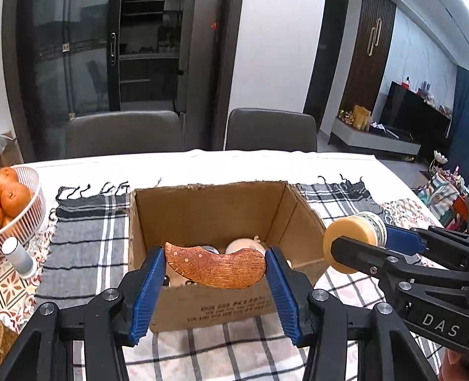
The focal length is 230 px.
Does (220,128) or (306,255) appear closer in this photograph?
(306,255)

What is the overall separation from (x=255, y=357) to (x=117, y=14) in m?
1.63

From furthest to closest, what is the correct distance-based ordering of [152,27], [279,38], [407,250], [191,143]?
1. [152,27]
2. [191,143]
3. [279,38]
4. [407,250]

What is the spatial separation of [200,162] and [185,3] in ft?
4.24

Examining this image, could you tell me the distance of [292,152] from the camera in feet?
2.56

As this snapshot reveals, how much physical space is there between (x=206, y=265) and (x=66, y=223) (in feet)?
1.42

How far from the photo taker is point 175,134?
65.8cm

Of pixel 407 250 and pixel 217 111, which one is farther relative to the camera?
pixel 217 111

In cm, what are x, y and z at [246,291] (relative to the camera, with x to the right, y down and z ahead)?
(1.5, 10.9, 23.2)

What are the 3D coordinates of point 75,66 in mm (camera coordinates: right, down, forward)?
(-1005, -820, 1052)

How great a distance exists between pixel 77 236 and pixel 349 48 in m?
3.16

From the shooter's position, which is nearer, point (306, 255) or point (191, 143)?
point (306, 255)

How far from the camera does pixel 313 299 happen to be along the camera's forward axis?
73 mm

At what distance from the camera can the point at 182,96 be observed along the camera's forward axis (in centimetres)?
159.3

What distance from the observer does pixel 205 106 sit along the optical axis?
5.451 feet

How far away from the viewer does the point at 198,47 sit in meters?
1.35

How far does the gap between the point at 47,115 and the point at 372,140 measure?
340.6 centimetres

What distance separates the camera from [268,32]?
47.26 inches

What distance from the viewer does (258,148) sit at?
0.79 metres

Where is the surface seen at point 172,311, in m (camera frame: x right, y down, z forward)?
(-0.067, 0.135, 0.223)

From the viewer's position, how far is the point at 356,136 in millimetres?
2435

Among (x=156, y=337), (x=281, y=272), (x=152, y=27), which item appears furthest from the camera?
(x=152, y=27)

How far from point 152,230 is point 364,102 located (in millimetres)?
3214
